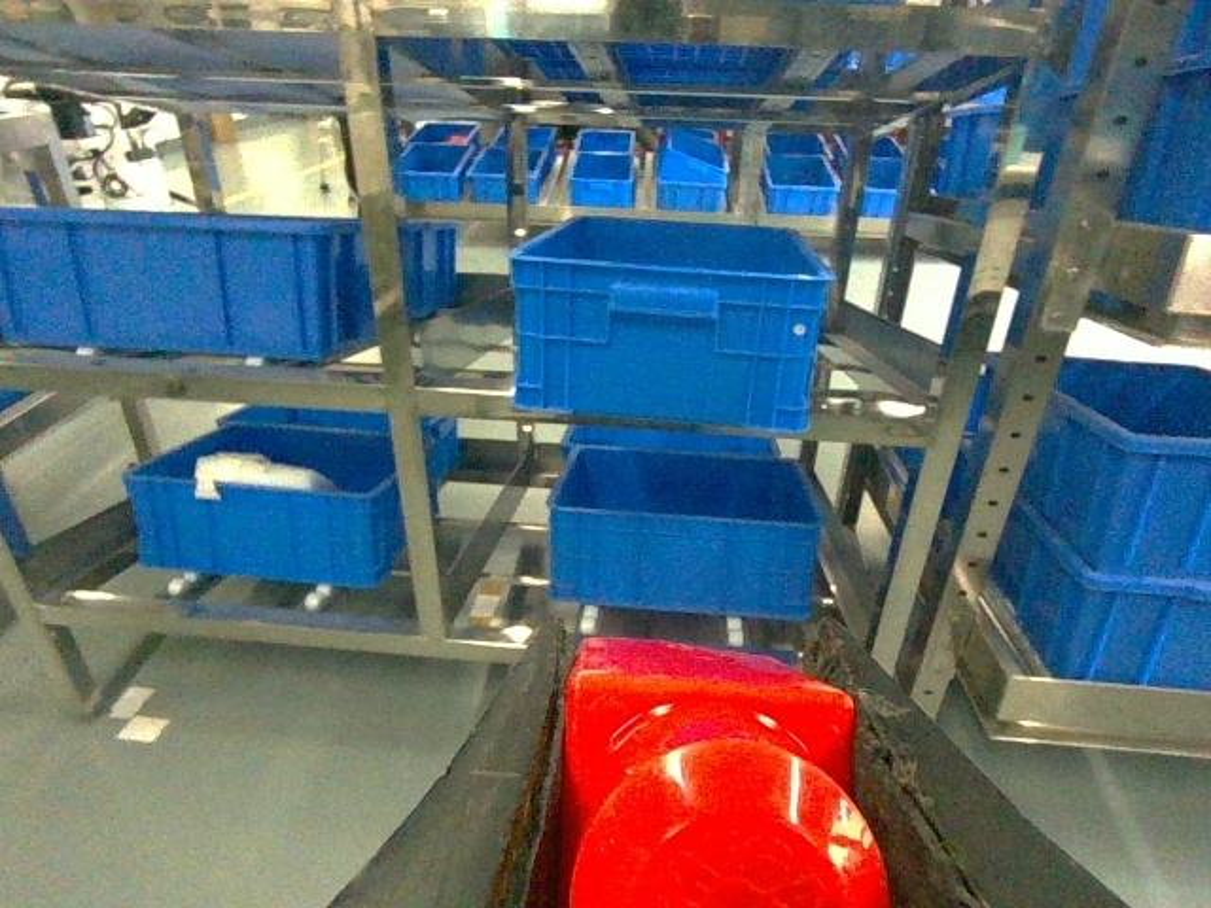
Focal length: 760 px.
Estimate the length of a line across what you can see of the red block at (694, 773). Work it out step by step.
Physical span ≈ 3.0 cm
Opposite edges: (566, 773), (850, 773)
Span in the image = 850 − 566 = 284 px
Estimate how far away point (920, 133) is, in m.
1.330
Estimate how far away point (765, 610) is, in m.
1.194
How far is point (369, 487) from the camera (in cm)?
148.0
